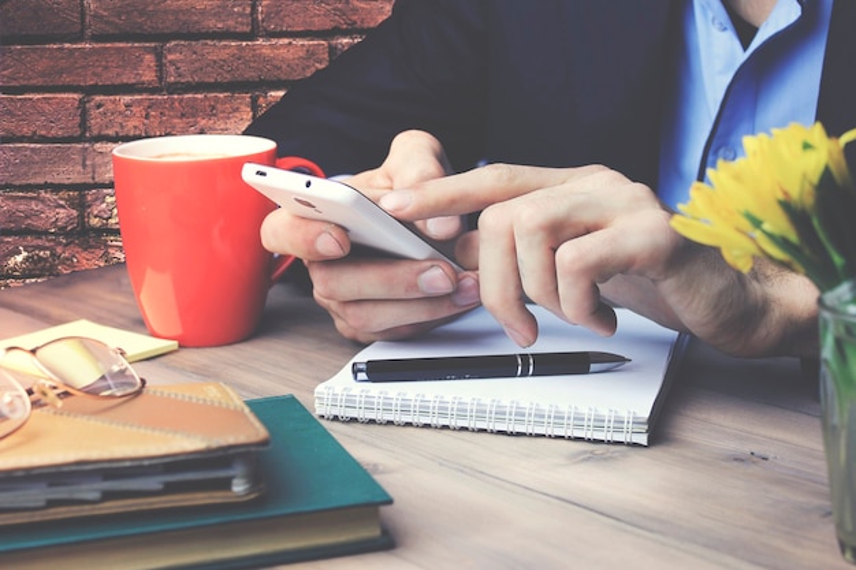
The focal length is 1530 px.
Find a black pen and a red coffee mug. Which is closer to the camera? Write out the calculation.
Black pen: at (486, 367), depth ≈ 74.9 cm
Red coffee mug: at (197, 233), depth ≈ 82.5 cm
Compare the depths: 74.9 < 82.5
Closer: black pen
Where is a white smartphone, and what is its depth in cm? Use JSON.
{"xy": [342, 212], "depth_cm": 76.9}
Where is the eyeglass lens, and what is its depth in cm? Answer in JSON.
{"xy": [89, 367], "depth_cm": 66.9}
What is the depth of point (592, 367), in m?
0.752
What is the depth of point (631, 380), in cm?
74.4
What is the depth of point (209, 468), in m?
0.596
